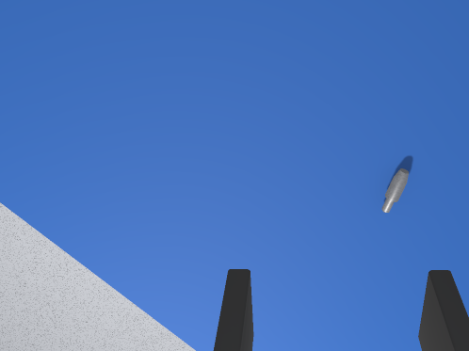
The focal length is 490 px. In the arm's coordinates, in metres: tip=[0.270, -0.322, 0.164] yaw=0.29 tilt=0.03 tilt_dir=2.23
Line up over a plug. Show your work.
Plug: pixel (396, 189)
Going straight down, the gripper lands at: (318, 68)
Offset right in the image ≈ 0.052 m
Offset up in the image ≈ -0.078 m
Image right, in the arm's axes = (cos(yaw), sin(yaw)) = (cos(0.29), sin(0.29)) = (0.958, 0.286)
Image up, in the arm's axes = (-sin(yaw), cos(yaw)) = (-0.286, 0.958)
Move = offset right · image right + offset up · image up = 0.052 · (0.958, 0.286) + (-0.078) · (-0.286, 0.958) = (0.072, -0.060) m
New position = tip + move = (0.270, -0.322) + (0.072, -0.060) = (0.342, -0.382) m
Distance to move = √(0.072² + (-0.060)²) = 0.094 m
Already lined up (within 0.02 m)? 0.094 ≥ 0.02, so no
